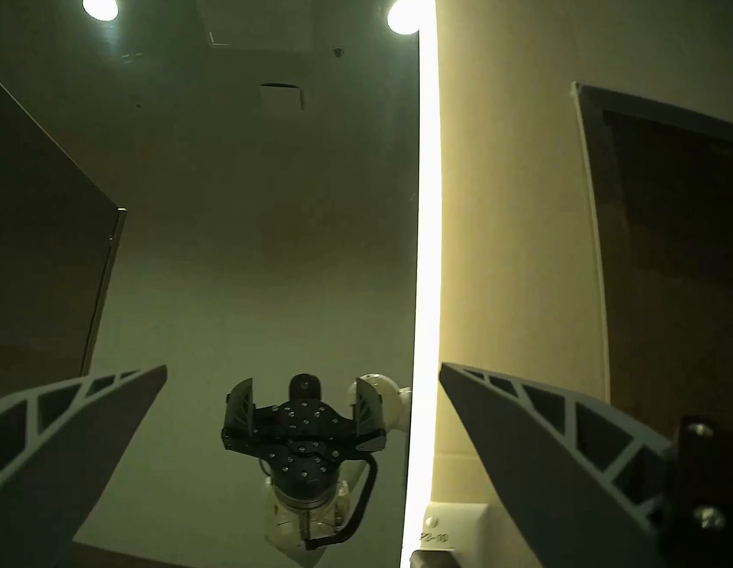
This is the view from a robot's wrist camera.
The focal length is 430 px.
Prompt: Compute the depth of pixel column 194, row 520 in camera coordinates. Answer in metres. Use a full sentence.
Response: From the viewpoint of this photo, pixel column 194, row 520 is 1.186 metres away.

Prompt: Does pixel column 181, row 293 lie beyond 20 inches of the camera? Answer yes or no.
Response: yes

